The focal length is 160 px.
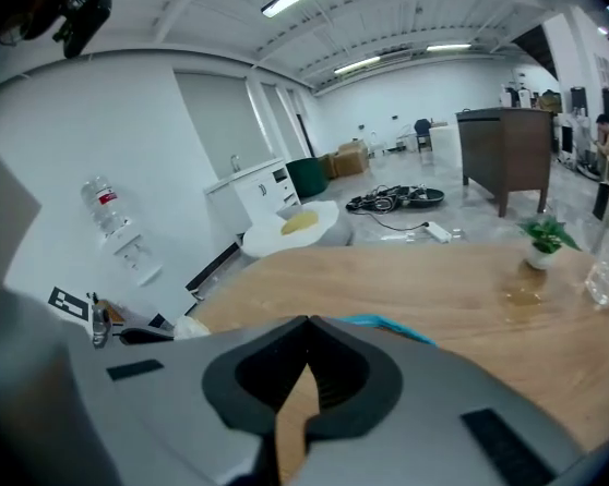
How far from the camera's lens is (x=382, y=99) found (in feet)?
11.791

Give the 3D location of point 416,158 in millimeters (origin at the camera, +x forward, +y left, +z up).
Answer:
(2849, -2407, 1811)

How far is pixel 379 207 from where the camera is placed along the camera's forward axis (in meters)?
1.435

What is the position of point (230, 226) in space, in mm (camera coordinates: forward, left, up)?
(1793, 844, 188)

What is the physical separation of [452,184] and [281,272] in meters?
2.084

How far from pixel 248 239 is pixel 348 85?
18.564 ft

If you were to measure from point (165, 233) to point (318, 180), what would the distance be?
2299 millimetres

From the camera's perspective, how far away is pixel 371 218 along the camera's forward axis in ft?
4.632

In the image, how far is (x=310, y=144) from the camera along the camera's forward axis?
4129 mm

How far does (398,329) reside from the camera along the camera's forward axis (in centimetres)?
19.2

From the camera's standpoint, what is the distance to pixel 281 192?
2.028 meters

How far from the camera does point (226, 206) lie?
64.24 inches

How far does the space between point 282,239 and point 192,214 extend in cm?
111.1

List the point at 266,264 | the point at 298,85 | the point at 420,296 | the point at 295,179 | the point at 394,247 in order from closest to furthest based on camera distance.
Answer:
the point at 420,296
the point at 394,247
the point at 266,264
the point at 295,179
the point at 298,85

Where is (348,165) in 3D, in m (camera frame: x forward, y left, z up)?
(3.241, -0.946, 1.680)

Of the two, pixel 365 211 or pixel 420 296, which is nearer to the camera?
pixel 420 296

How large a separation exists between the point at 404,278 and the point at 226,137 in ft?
8.733

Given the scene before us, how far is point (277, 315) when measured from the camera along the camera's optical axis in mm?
313

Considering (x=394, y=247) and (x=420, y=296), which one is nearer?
(x=420, y=296)

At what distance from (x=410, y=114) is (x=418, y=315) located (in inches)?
232.04

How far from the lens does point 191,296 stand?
1.222 m

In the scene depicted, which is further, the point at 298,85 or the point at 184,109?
the point at 298,85

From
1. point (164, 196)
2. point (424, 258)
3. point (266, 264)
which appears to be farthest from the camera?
point (164, 196)
